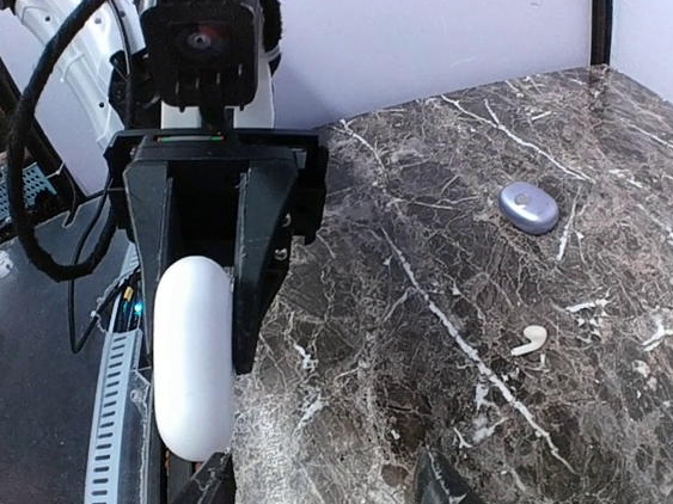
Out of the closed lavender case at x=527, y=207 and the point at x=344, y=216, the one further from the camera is the point at x=344, y=216.
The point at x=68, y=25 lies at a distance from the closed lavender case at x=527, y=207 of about 364 mm.
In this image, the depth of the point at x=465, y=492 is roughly 70 mm.
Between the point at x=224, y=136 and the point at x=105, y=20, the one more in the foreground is the point at x=224, y=136.
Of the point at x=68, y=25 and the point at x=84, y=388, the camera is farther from the point at x=84, y=388.
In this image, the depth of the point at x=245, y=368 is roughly 135 mm.
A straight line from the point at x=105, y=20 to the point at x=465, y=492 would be 330 mm long.
